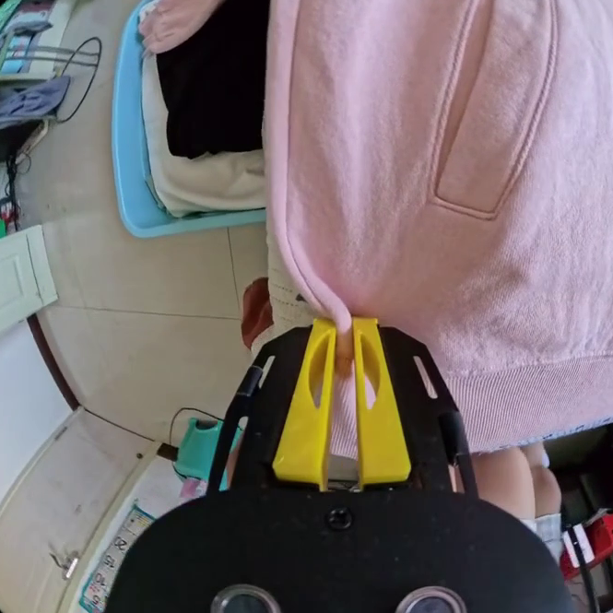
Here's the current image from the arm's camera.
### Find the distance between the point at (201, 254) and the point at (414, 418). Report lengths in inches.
roughly 30.2 in

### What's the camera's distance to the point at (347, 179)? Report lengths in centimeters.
Roughly 12.2 cm.

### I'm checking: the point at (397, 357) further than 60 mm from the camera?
yes

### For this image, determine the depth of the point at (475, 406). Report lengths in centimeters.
The depth is 13.8 cm.

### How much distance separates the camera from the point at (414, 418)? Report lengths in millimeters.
Looks like 70 mm.

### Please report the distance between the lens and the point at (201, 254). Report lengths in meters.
About 0.731 m.

